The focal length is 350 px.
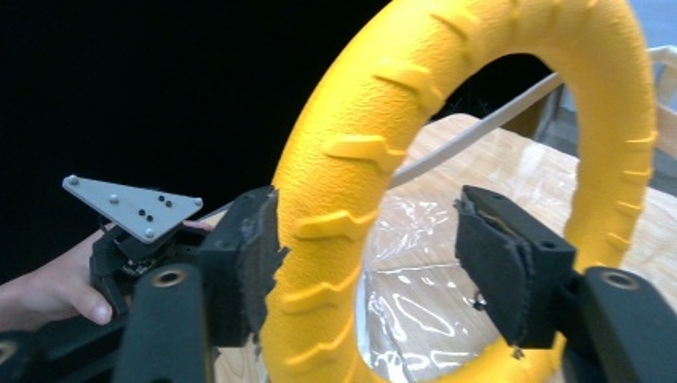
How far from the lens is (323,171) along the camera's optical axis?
0.371 ft

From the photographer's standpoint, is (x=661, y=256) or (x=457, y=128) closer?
(x=661, y=256)

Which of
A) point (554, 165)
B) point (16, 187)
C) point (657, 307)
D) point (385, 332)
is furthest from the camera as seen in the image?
point (16, 187)

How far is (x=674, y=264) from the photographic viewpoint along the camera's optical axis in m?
0.335

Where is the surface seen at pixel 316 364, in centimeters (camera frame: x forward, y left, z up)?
(12.8, 0.8, -6.5)

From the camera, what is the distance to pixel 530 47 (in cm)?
14.4

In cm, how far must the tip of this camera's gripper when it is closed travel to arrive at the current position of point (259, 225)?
4.3

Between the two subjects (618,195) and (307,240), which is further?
(618,195)

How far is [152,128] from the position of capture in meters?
1.031

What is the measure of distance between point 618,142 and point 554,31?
0.112 metres

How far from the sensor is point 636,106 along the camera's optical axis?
0.195m

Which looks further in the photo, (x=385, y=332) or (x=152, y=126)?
(x=152, y=126)

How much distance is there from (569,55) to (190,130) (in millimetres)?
1104

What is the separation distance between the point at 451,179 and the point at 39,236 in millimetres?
1187

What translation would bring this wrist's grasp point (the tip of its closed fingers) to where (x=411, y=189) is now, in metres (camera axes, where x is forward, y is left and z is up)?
(0.375, -0.094, 0.009)

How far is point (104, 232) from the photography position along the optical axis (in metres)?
0.288

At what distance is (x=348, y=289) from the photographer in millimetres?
125

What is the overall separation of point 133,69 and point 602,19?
3.460ft

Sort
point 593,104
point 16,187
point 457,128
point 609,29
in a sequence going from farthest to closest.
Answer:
point 16,187, point 457,128, point 593,104, point 609,29

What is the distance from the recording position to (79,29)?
0.824m

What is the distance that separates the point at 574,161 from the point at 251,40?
0.934 meters

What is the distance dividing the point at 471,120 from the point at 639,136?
42.0 cm

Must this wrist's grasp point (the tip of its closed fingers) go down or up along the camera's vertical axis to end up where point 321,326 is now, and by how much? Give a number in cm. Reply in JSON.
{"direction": "down", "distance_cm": 4.2}

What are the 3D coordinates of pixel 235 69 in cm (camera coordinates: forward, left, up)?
(108.0, 31.9, 38.0)

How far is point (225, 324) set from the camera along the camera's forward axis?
7.2cm

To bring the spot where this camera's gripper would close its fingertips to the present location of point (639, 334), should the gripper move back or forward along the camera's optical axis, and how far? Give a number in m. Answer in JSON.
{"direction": "back", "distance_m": 0.059}

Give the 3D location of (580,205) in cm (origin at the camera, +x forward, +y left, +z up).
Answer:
(24.6, -17.3, -1.0)
